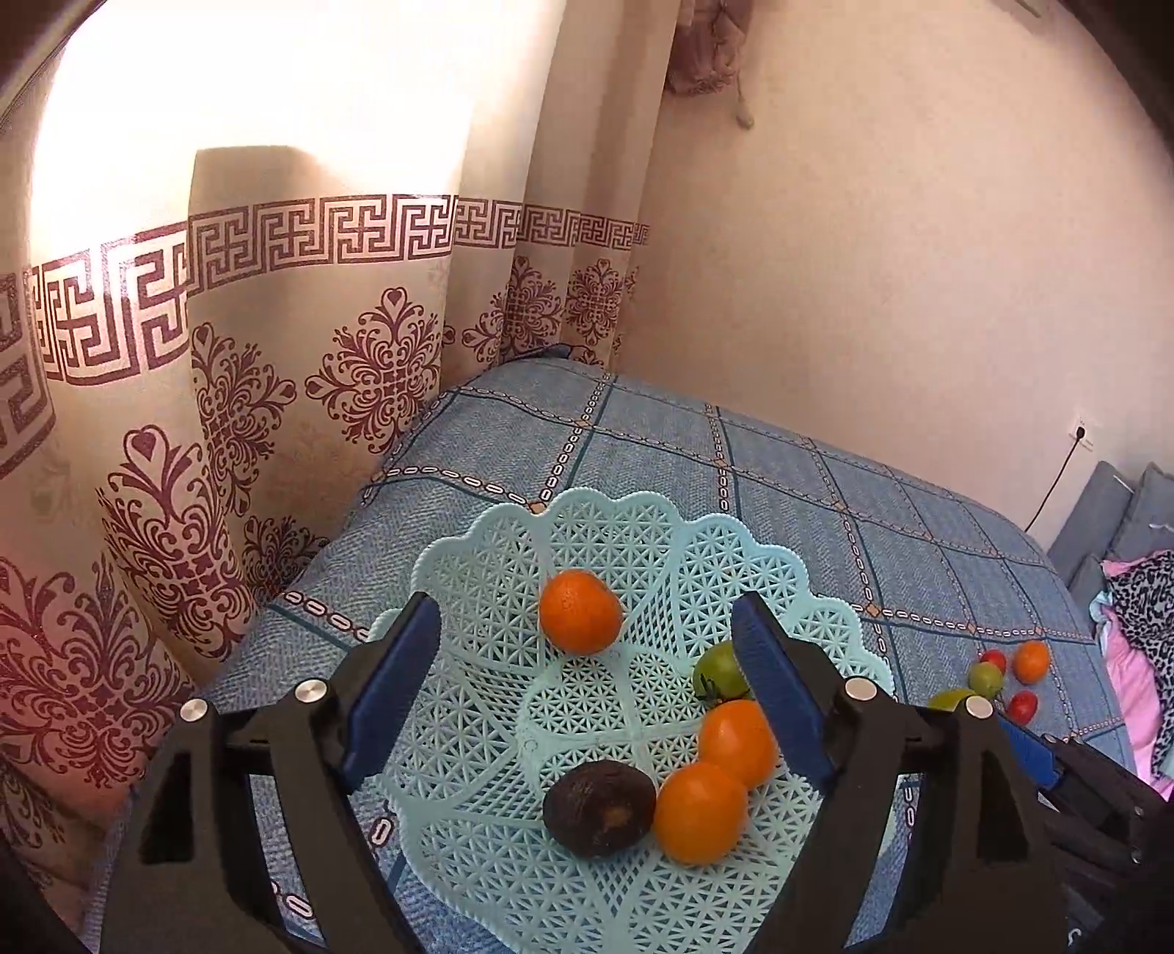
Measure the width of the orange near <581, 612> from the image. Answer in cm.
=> around 3.8 cm
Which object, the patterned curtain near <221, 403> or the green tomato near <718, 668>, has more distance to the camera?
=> the patterned curtain
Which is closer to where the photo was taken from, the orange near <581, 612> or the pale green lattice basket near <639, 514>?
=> the orange
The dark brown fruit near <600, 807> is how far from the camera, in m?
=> around 0.124 m
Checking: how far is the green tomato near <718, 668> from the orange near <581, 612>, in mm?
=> around 67 mm
